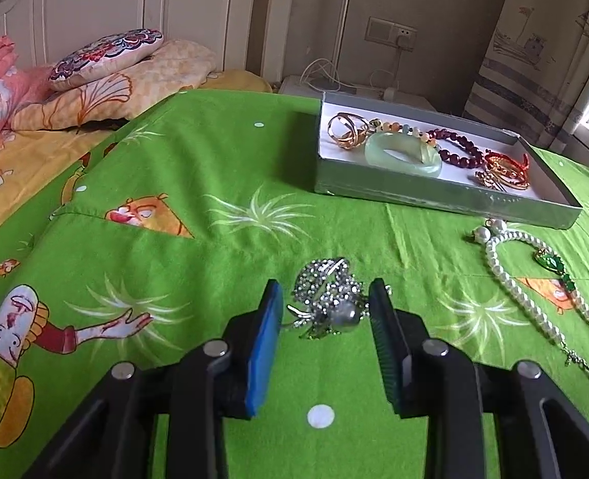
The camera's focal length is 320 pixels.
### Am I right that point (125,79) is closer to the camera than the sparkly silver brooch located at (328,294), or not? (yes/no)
no

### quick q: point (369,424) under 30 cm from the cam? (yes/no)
yes

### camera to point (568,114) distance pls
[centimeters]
46.2 cm

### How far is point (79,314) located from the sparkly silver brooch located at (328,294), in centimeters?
14.4 cm

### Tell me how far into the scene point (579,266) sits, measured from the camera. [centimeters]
21.0 cm

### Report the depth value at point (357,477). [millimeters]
109 mm

